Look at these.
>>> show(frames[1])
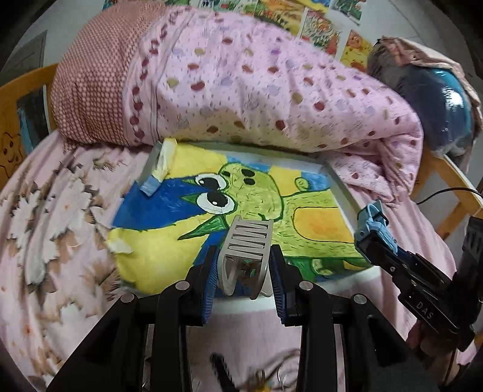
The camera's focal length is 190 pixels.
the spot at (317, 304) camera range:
63mm
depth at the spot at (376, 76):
473mm
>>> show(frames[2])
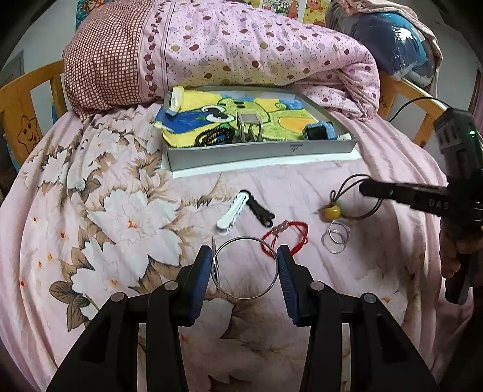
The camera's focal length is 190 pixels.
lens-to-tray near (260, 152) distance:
250mm
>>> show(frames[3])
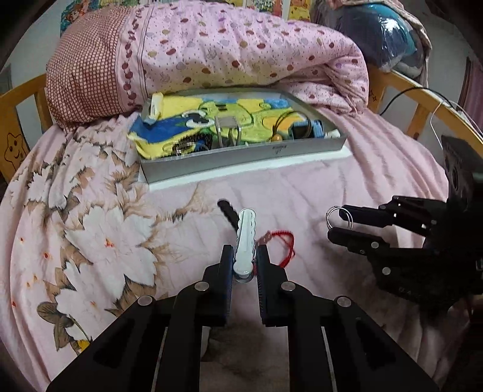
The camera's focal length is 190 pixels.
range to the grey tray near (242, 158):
238mm
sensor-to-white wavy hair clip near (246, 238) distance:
124mm
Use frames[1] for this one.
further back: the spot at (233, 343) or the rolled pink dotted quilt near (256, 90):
The rolled pink dotted quilt near (256, 90)
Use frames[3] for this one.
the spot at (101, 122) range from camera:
324mm
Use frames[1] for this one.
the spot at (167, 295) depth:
69mm
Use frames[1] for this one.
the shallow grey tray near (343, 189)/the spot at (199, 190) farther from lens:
The shallow grey tray near (343, 189)
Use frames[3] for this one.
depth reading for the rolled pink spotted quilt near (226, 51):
281mm
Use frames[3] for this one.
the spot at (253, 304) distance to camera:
129mm
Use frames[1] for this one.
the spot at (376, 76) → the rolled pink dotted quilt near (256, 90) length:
687mm
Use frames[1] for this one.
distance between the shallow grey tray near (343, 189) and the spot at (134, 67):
432mm
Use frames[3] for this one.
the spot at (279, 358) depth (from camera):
99mm
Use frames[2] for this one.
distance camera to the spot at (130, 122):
310mm
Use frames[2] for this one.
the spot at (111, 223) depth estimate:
163mm
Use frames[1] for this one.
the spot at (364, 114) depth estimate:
247mm
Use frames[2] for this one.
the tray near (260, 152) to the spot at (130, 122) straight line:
284mm
